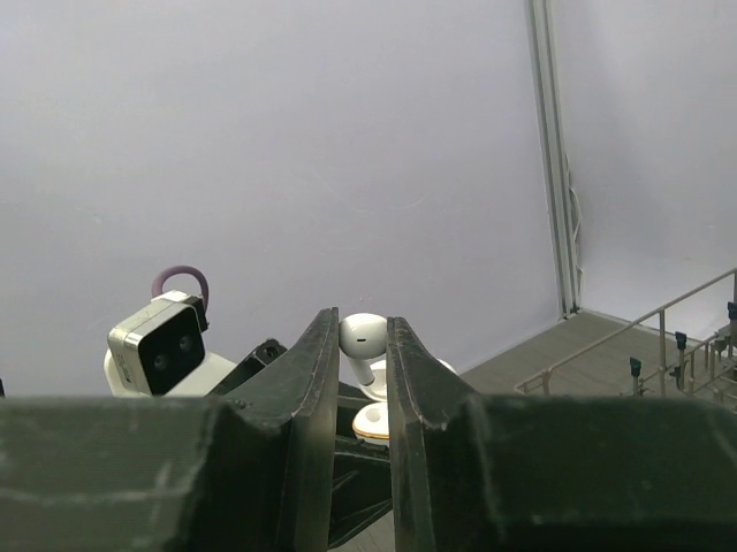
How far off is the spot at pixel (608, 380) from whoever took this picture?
655 mm
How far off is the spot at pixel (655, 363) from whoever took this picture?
666 mm
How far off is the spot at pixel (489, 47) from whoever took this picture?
743 mm
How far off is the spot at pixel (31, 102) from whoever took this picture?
514 mm
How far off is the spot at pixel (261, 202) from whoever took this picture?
643 mm
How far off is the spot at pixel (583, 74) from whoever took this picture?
740 mm
